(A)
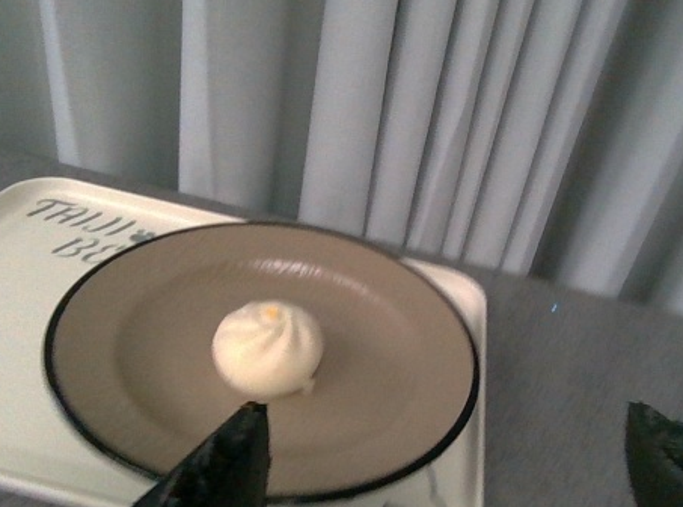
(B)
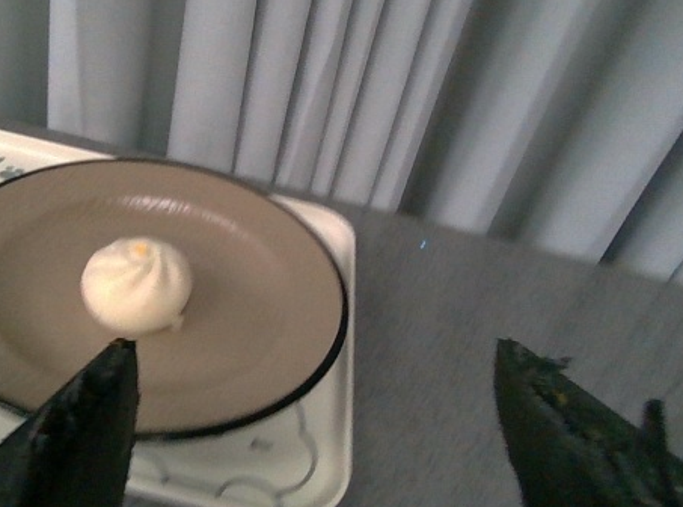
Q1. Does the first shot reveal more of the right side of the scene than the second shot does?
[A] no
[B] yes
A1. [A] no

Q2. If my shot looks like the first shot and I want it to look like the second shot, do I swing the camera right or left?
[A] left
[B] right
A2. [B] right

